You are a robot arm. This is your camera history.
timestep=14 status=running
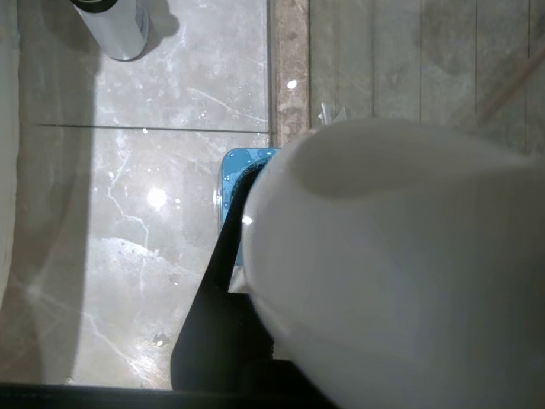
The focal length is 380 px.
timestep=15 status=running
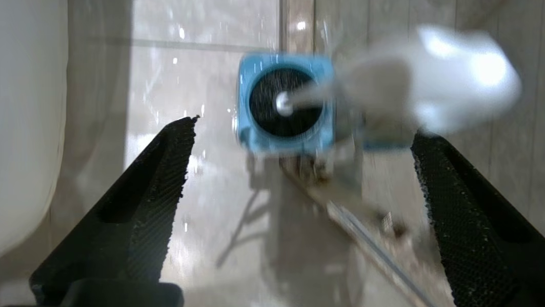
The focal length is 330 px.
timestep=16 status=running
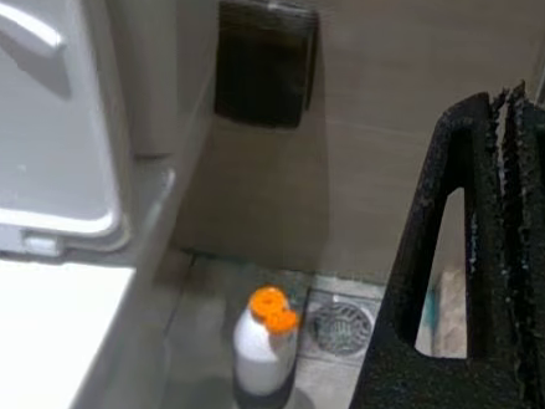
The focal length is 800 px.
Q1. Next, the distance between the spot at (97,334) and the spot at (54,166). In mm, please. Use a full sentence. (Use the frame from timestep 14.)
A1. Measured point to point, the spot at (97,334) and the spot at (54,166) are 215 mm apart.

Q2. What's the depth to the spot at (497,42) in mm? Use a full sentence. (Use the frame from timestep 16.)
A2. The photo places the spot at (497,42) at a depth of 737 mm.

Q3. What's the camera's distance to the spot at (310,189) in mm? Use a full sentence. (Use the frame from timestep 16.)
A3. The distance between the lens and the spot at (310,189) is 923 mm.

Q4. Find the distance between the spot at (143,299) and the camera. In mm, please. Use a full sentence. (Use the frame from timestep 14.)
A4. The spot at (143,299) has a depth from the camera of 479 mm.

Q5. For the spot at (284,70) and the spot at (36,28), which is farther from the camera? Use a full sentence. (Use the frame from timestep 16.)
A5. Between the spot at (36,28) and the spot at (284,70), the one that lies farther from the camera is the spot at (284,70).

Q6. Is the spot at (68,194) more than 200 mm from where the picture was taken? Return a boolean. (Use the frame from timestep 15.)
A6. True

